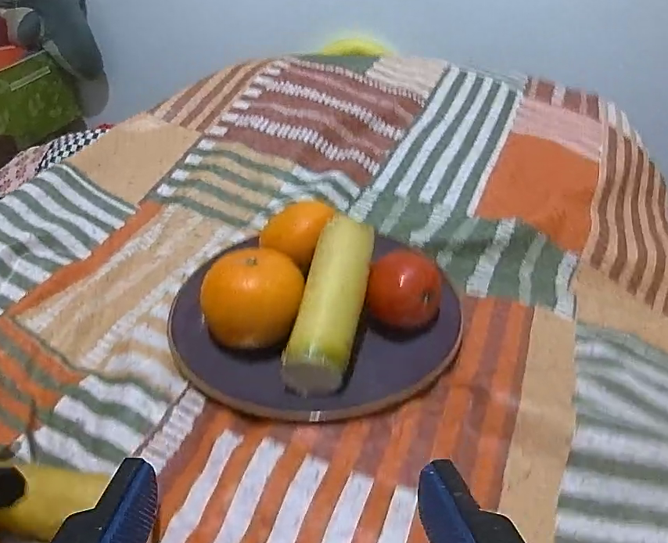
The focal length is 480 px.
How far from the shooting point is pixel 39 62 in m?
1.27

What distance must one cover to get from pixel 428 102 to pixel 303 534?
51.6 centimetres

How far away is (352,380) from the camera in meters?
0.27

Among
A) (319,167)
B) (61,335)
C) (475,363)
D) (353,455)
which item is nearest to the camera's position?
(353,455)

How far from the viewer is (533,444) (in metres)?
0.24

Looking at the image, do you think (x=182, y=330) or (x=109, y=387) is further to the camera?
(x=182, y=330)

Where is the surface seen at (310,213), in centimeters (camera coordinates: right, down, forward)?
(-1.6, -4.1, 34.0)

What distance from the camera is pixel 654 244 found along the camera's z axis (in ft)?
1.41

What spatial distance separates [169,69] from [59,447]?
57.52 inches

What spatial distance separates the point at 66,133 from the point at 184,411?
5.395ft

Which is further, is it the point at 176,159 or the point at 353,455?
the point at 176,159

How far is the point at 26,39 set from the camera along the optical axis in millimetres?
1196

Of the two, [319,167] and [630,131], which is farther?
[630,131]

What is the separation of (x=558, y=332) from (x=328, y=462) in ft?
0.63

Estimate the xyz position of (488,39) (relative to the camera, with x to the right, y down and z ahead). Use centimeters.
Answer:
(42.1, -63.3, 115.2)

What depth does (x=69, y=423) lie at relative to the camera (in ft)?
0.80

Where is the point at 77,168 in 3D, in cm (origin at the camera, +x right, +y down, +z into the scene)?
(-26.1, -11.6, 44.7)

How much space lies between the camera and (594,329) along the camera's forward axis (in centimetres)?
31.8

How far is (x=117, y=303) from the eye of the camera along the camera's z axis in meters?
0.35

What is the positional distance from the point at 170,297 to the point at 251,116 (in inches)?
10.72

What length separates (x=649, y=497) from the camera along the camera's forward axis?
20.5cm

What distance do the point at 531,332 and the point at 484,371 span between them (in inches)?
2.43

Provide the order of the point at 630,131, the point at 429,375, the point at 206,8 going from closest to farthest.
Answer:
the point at 429,375, the point at 630,131, the point at 206,8
